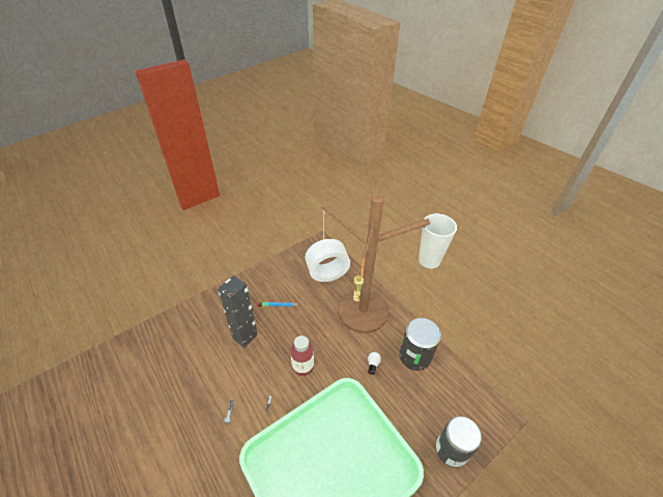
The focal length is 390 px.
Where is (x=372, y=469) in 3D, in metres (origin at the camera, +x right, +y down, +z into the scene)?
(0.077, 0.419, 0.742)

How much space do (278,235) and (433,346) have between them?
1.64 m

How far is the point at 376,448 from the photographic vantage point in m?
0.77

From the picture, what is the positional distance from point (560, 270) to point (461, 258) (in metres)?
0.54

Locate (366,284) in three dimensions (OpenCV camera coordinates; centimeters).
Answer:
(7.9, 8.2, 89.7)

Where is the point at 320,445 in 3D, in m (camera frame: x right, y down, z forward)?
(-0.021, 0.388, 0.770)

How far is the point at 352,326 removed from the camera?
94.8cm

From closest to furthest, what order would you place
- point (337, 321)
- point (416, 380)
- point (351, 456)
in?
point (351, 456)
point (416, 380)
point (337, 321)

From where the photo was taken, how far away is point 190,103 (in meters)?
2.10

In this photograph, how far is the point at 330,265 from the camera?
1.01 metres

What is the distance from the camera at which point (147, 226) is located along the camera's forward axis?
237.3cm

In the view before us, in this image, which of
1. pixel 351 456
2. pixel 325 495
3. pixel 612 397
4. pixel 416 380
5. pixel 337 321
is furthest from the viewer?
pixel 612 397

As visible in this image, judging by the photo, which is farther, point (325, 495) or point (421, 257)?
point (421, 257)

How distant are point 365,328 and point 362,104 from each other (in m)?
1.96

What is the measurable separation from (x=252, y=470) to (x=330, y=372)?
0.25 m

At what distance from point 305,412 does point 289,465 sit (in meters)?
0.10

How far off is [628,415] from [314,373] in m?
1.53

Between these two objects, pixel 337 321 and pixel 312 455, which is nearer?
pixel 312 455

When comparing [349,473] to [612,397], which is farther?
[612,397]

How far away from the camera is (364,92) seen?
2476 mm

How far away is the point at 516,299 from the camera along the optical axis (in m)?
2.04

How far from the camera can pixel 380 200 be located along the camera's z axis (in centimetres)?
72.4

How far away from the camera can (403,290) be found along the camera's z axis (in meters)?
2.07
